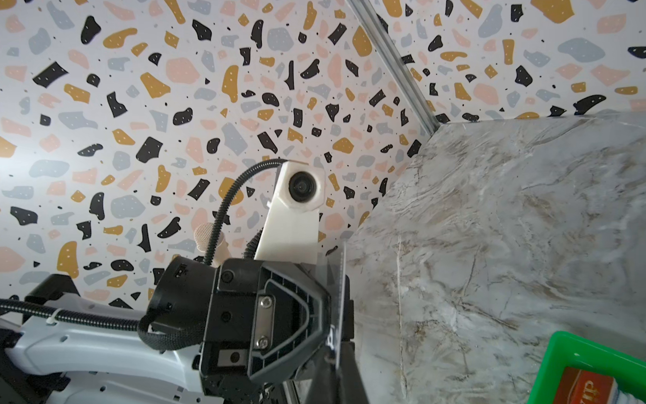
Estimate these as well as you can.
[INFO] the spot at pixel (169, 60) camera distance: 58.3 cm.
[INFO] the spot at pixel (200, 186) depth (from camera): 64.3 cm.
[INFO] the spot at pixel (311, 116) depth: 69.6 cm.
[INFO] nearer to lens (the card at pixel (343, 285) / the spot at pixel (174, 110)): The card at pixel (343, 285).
